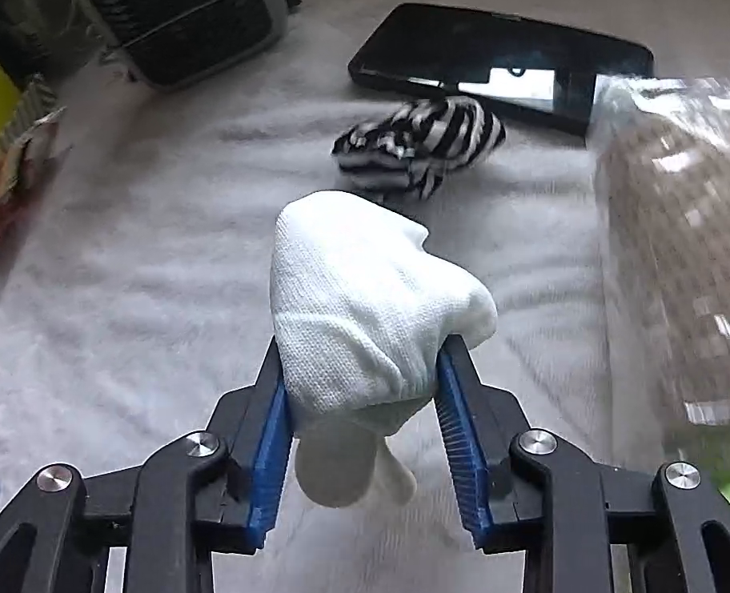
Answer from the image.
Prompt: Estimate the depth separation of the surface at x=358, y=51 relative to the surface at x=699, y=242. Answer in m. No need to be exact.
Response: It's 0.14 m farther away.

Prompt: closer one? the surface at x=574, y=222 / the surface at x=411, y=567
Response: The surface at x=411, y=567 is nearer the lens.

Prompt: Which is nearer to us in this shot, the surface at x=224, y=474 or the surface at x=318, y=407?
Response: The surface at x=224, y=474 is closer to the camera.

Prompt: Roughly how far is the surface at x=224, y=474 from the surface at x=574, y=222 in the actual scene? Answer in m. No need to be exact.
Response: Looks like 0.17 m.

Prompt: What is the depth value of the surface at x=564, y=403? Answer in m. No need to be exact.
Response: 0.16 m or so.

